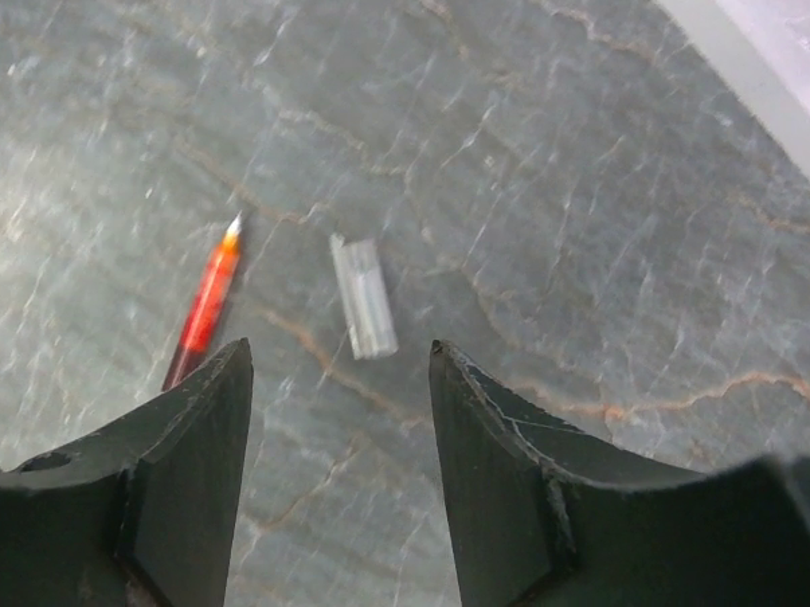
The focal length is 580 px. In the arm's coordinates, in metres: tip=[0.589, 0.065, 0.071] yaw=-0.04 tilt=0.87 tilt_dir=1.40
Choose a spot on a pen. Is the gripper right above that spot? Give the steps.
Pen: pixel (194, 344)
Where the gripper would land: (318, 330)
Error right in the picture: about -0.042 m
Error up in the picture: about -0.003 m
Picture right, in the arm's axes = (cos(yaw), sin(yaw)) = (cos(-0.04), sin(-0.04)) = (0.999, -0.040)
Picture up, in the arm's axes = (-sin(yaw), cos(yaw)) = (0.040, 0.999)
Move = error right * picture right + error up * picture up = -0.042 * (0.999, -0.040) + (-0.003) * (0.040, 0.999) = (-0.042, -0.001) m
Target = tip + move = (0.589, 0.065) + (-0.042, -0.001) = (0.547, 0.064) m
Length of the move = sqrt((-0.042)^2 + (-0.001)^2) = 0.042 m
Lined up (within 0.02 m)? 0.042 >= 0.02, so no
